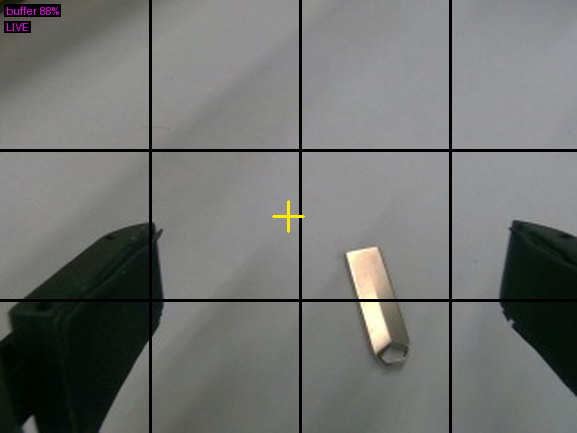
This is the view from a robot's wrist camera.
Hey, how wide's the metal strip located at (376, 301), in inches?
Approximately 0.5 inches.
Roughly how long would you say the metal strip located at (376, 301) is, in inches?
Looks like 1.5 inches.
